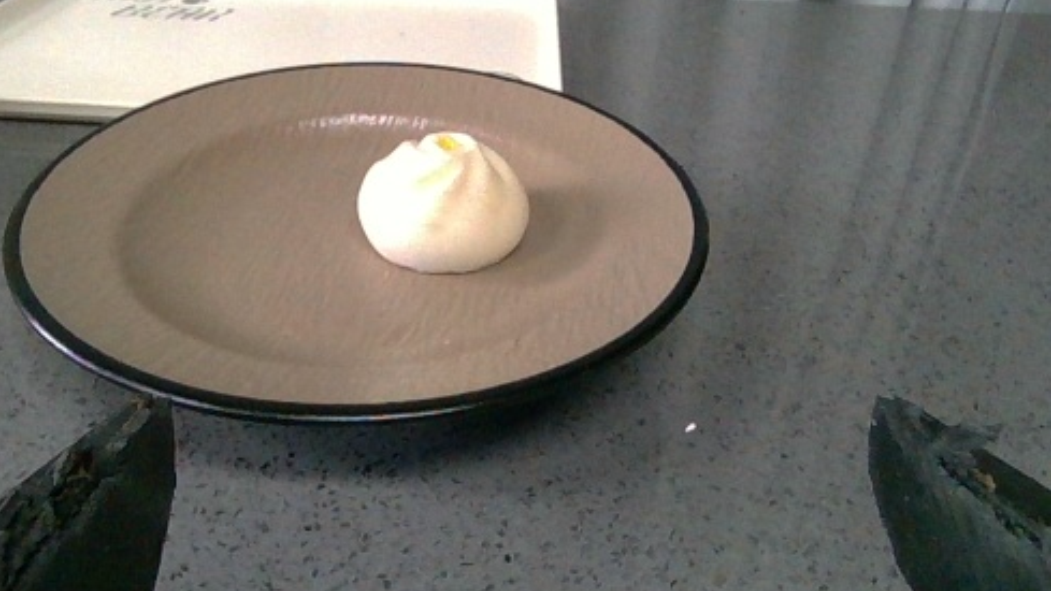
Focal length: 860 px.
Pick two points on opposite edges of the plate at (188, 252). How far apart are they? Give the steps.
Real span ≈ 21.0 cm
Edge pixels: (5, 242), (706, 242)
Apparent span = 706 - 5 = 701 px
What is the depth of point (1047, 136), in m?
0.462
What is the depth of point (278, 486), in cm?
23.6
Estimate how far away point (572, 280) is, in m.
0.268
